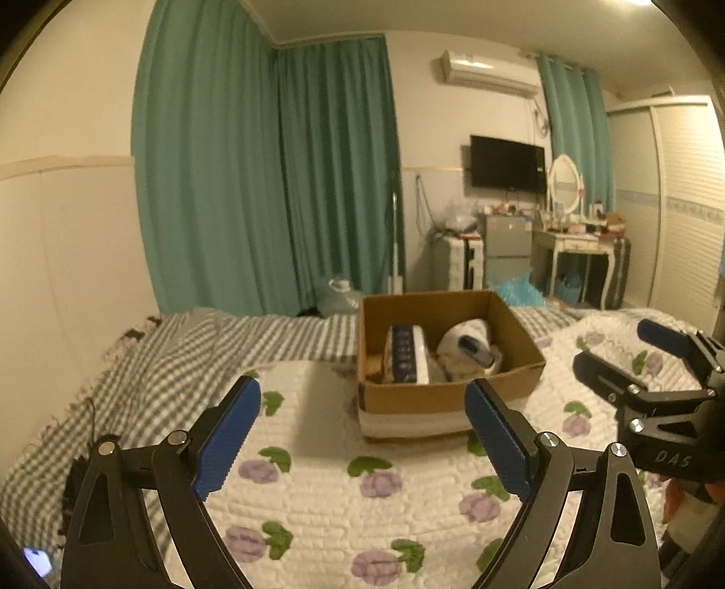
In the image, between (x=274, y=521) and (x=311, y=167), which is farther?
(x=311, y=167)

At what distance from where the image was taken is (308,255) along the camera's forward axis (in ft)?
7.279

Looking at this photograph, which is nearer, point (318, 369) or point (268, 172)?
point (318, 369)

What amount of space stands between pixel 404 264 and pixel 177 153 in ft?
5.911

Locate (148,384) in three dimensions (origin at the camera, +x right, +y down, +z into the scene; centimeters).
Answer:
(-30.1, 11.4, 30.8)

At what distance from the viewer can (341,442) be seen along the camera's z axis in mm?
317

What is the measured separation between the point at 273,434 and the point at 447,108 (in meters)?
2.360

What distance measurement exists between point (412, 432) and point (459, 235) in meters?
1.688

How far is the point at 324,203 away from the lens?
209.6cm

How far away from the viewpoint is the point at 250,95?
126.5 centimetres

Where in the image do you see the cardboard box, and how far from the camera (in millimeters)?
(447, 399), 262 millimeters

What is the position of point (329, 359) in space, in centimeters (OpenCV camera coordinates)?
(-4.7, 8.9, 44.7)

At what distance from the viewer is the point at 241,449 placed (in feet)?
0.960

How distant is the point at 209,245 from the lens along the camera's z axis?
1.051 meters

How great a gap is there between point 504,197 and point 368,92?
54.23 inches

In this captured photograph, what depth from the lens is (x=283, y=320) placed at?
2.031 ft

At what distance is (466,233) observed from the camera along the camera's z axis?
173.9 cm
